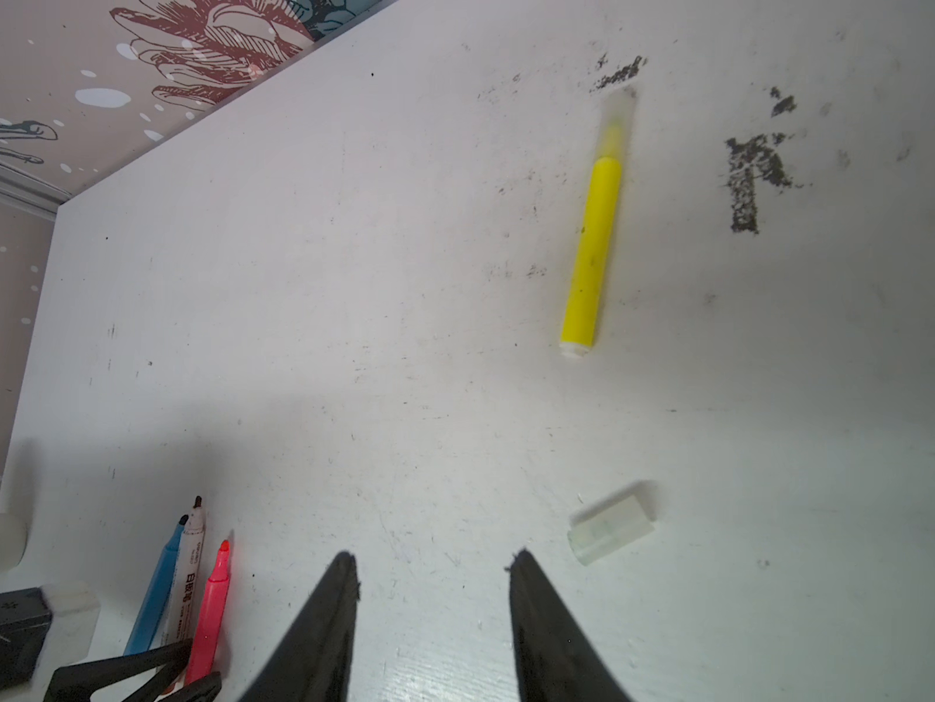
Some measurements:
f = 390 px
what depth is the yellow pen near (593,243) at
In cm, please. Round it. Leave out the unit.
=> 20
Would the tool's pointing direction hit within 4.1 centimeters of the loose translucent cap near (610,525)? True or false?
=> False.
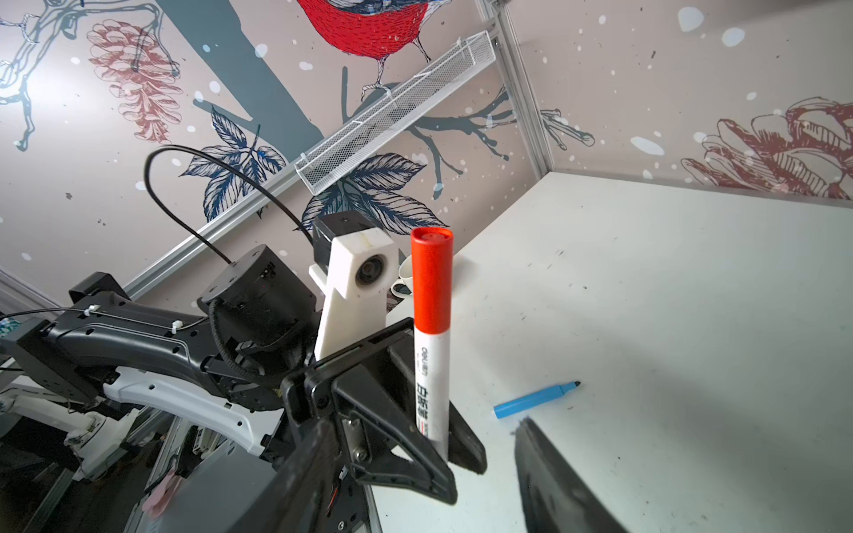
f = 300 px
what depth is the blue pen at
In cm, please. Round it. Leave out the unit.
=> 40
